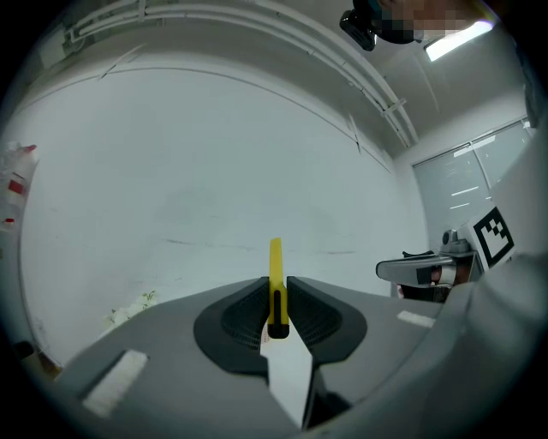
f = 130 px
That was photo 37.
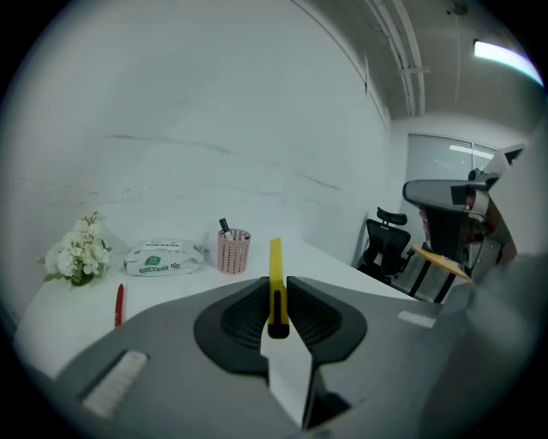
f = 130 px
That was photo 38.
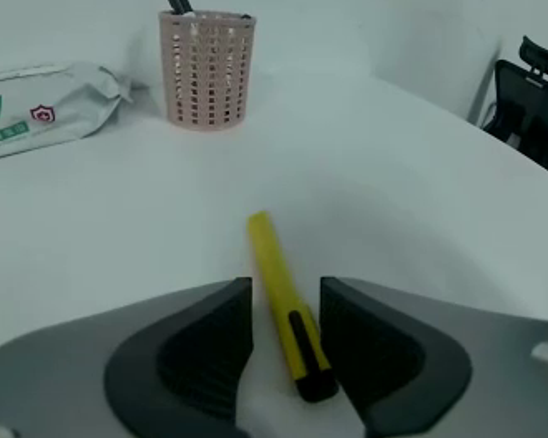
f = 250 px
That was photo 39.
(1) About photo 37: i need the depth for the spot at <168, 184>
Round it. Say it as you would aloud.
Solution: thirty-nine centimetres
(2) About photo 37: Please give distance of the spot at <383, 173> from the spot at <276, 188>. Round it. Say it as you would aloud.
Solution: one hundred fifty-eight centimetres
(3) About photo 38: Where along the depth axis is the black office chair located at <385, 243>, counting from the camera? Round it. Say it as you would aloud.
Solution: one hundred twenty-five centimetres
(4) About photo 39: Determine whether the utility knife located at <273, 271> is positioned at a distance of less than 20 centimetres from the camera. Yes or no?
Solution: yes
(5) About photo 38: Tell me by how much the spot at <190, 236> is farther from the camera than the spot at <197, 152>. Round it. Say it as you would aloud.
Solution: five centimetres
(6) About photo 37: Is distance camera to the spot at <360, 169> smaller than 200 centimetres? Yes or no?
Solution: yes
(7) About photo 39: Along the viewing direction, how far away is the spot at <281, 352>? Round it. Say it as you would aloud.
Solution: eleven centimetres
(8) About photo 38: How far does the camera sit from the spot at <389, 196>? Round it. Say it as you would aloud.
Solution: one hundred seventy centimetres
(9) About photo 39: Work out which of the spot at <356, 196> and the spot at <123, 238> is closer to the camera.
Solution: the spot at <123, 238>
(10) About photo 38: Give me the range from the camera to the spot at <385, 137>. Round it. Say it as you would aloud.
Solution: one hundred twenty-four centimetres
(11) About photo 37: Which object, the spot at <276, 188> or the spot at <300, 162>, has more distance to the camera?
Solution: the spot at <300, 162>
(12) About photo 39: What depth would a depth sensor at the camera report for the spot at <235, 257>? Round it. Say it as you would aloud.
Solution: fourteen centimetres
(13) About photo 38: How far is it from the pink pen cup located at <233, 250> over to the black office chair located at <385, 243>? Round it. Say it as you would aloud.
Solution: one hundred seventy-two centimetres
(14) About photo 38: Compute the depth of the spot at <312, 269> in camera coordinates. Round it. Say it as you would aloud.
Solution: forty centimetres
